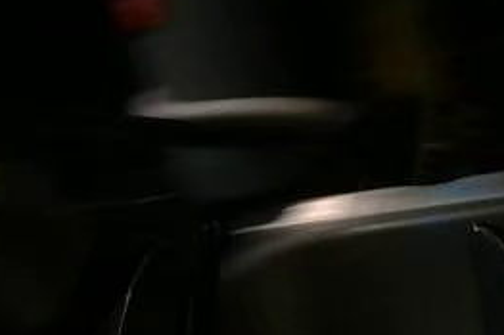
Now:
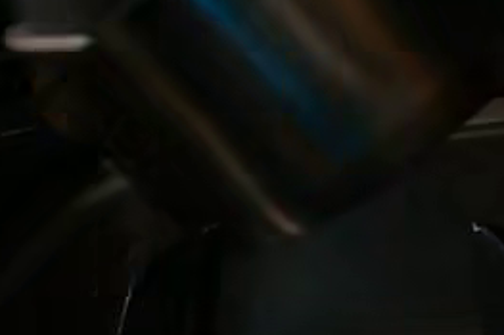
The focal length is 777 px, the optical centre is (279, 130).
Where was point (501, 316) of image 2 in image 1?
on the gripper
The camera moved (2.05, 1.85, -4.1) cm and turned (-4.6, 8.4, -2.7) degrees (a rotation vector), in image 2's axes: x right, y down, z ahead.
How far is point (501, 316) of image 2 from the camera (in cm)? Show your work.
Same point in image 1: it moves with the camera, so can't triangulate
Depth by eye: about 9.6 cm
